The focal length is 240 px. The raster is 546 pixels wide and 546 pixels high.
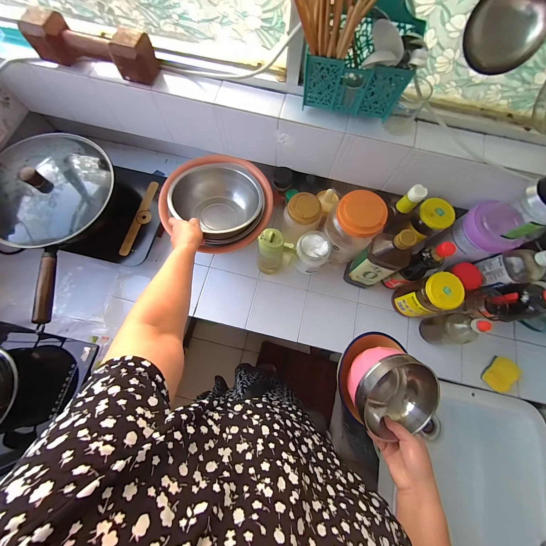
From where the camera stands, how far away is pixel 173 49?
0.512 m

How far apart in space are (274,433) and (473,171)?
668mm

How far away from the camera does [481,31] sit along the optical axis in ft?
1.152

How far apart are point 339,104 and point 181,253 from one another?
17.27 inches

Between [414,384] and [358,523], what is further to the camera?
[414,384]

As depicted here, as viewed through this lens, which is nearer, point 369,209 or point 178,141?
point 369,209

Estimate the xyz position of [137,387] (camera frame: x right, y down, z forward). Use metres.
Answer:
(-0.135, 0.115, 0.237)

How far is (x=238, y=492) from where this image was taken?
21.2 cm

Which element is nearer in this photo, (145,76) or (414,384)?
(414,384)

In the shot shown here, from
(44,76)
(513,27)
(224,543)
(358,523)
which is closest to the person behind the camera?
(224,543)

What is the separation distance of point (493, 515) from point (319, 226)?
3.160 feet

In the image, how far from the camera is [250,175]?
0.634 m

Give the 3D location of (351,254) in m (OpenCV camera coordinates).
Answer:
(0.225, -0.053, 0.678)

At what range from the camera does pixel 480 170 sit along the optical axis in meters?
0.525

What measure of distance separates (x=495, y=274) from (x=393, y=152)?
1.313ft

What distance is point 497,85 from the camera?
1.540 feet

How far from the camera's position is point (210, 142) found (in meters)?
0.645

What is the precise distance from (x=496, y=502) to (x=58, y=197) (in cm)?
157.0

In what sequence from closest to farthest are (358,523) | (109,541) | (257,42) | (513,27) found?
1. (109,541)
2. (358,523)
3. (513,27)
4. (257,42)

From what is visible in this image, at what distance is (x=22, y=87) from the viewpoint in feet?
1.974

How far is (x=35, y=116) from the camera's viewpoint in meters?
0.726

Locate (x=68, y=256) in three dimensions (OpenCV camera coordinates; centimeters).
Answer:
(-59.3, -4.7, 68.5)

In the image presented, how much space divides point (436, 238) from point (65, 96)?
109.1cm
